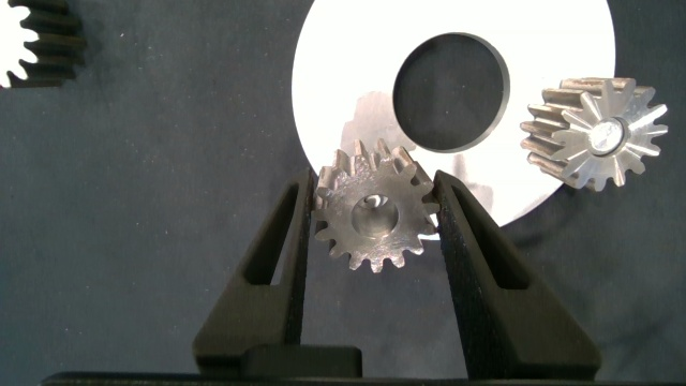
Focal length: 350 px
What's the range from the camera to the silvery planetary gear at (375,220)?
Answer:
12.1 centimeters
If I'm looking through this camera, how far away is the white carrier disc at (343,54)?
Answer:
14.6 centimeters
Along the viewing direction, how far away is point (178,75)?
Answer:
15.5 centimeters
